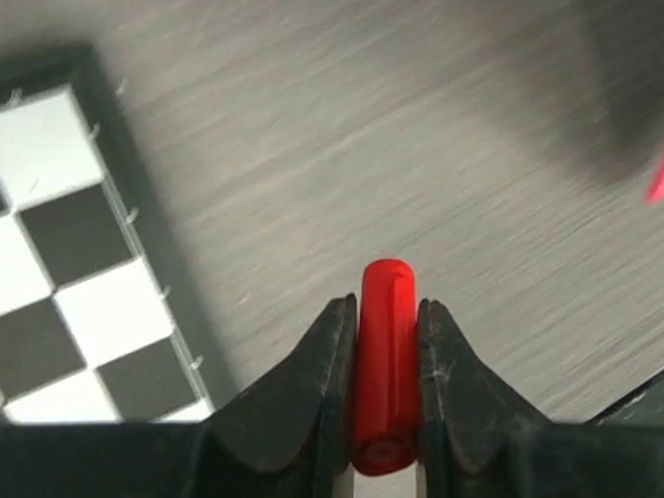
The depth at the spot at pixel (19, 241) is 0.275 m.
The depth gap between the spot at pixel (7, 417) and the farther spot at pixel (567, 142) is 0.068 m.
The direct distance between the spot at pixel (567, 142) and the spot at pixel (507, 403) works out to 0.300 m.
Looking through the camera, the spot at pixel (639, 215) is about 0.386 m away.
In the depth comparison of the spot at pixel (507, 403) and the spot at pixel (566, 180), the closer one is the spot at pixel (507, 403).
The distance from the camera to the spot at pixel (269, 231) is 0.324 m.
